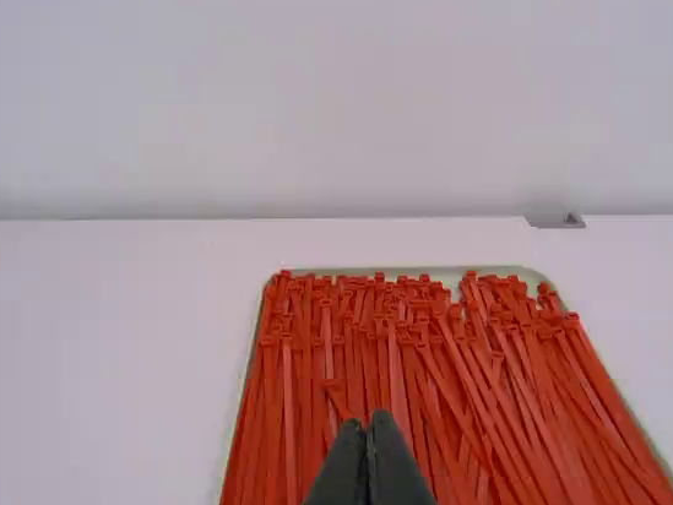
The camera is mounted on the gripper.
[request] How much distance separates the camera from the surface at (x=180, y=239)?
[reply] 52.2 centimetres
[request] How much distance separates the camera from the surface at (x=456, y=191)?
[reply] 57.5 centimetres
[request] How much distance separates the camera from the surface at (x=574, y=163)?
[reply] 55.6 centimetres
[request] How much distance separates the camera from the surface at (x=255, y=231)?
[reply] 53.6 centimetres
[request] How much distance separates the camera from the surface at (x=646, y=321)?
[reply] 39.3 centimetres
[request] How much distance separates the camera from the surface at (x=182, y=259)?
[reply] 48.7 centimetres
